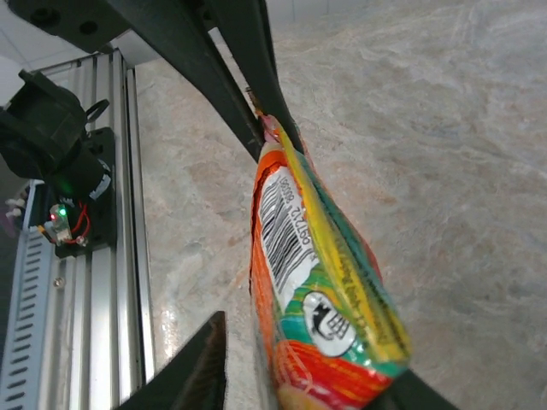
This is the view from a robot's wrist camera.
**The metal rail at (78, 282) is it farther from camera than the point at (175, 350)? Yes or no?**
Yes

**How far is the point at (114, 365) from me, looking through this camera (centimeters)? No need to be exact. Leave out the unit.**
32

**Depth comparison between the point at (324, 224) and the point at (9, 234): which is farther?**
point at (9, 234)

**Is the point at (317, 303) at less than 14 centimetres from the camera? Yes or no?**
Yes

**Tell me how far into the scene the point at (55, 34) sits, measured from the camera. Answer in centimeters. No need to be exact. Leave out the unit.**
11

**Which is further off, the packet at (312, 282) or the point at (329, 26)?**
point at (329, 26)

**Measure how far the point at (9, 234) and the packet at (312, 282) are from each other. Answer in centimeters. No need to be exact. Leave out the unit.**
49

